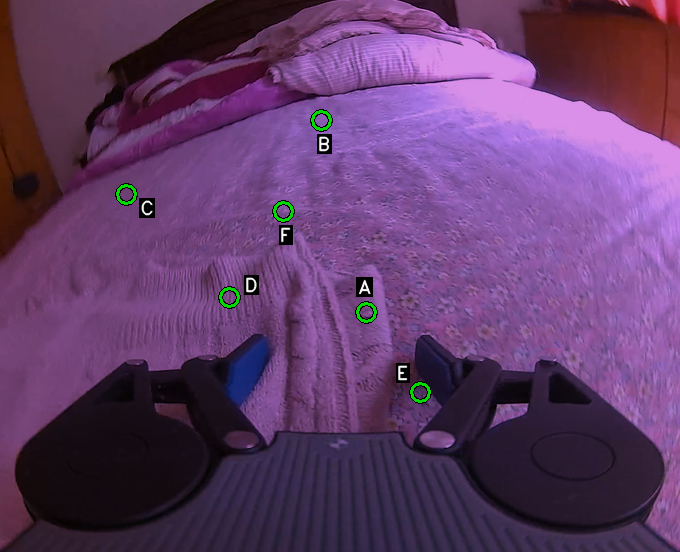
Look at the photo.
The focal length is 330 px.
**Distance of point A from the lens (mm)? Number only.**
173

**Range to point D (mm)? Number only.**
206

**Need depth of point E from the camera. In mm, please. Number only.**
141

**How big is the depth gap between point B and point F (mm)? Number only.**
350

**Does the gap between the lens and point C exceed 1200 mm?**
Nope

